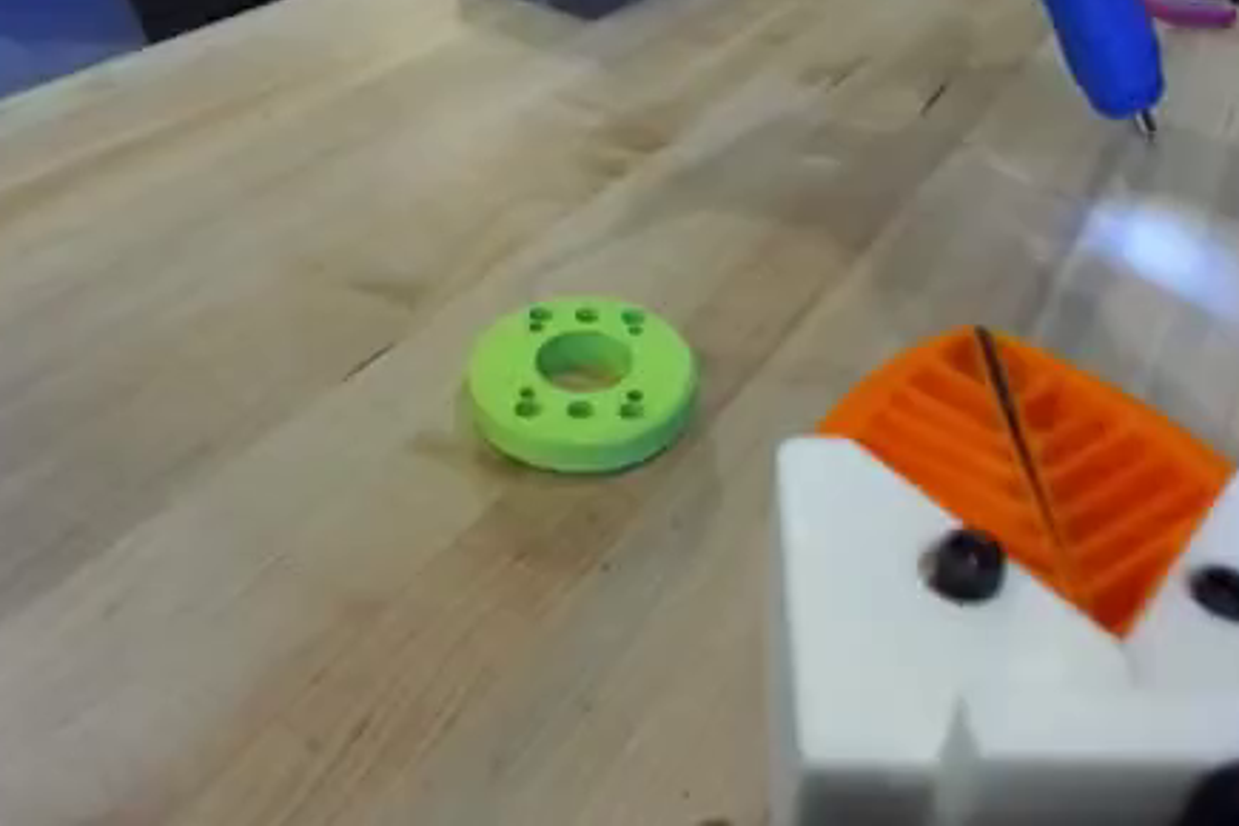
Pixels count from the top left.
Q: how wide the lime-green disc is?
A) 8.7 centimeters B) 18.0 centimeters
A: A
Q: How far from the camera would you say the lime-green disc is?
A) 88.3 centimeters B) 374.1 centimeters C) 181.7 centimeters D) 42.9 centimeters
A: D
